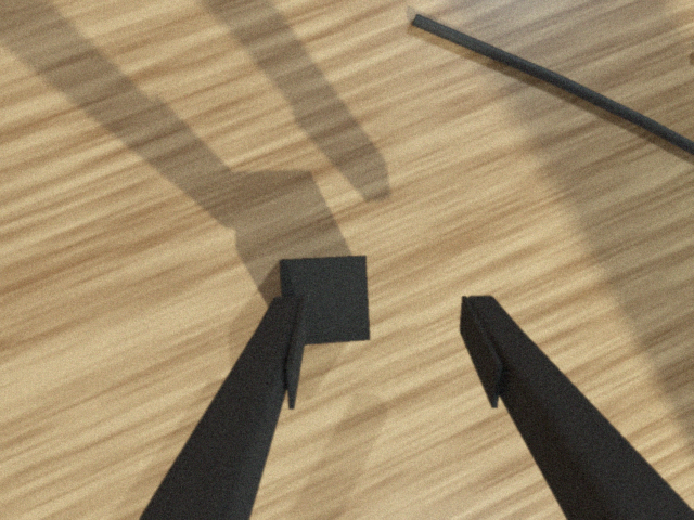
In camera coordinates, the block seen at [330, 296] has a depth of 16.0 centimetres.
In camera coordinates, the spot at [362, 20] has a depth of 18.9 centimetres.
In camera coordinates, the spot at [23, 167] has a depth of 17.2 centimetres.
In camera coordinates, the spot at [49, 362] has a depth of 17.4 centimetres.
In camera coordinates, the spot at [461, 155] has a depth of 19.5 centimetres.
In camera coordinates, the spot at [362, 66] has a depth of 18.9 centimetres.
